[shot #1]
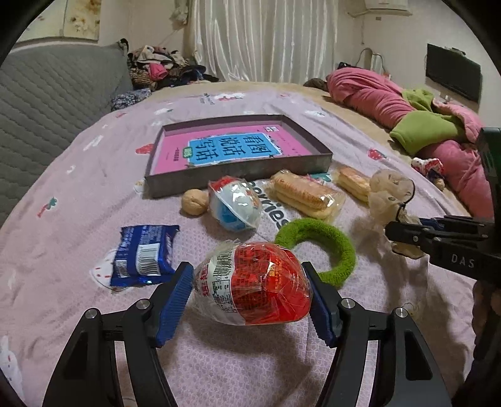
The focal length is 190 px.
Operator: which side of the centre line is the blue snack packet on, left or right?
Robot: Left
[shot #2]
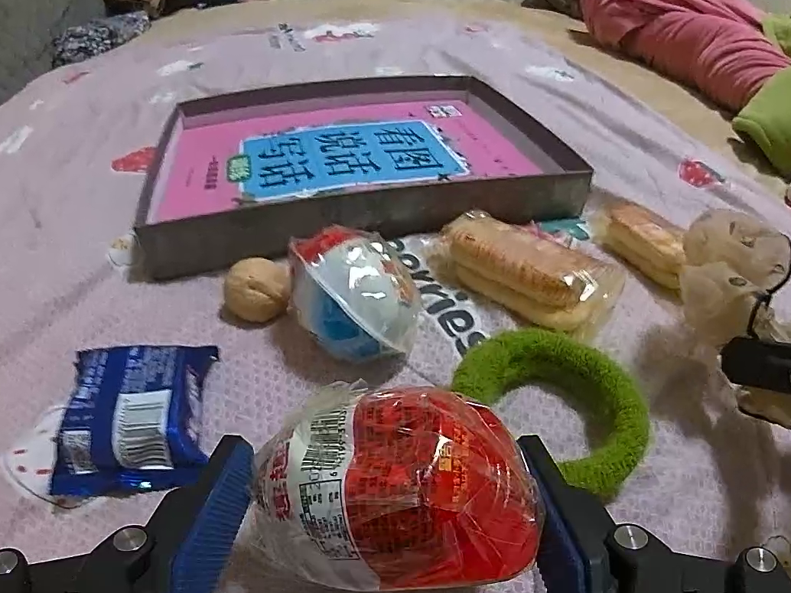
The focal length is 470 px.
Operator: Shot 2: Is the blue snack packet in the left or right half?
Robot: Left
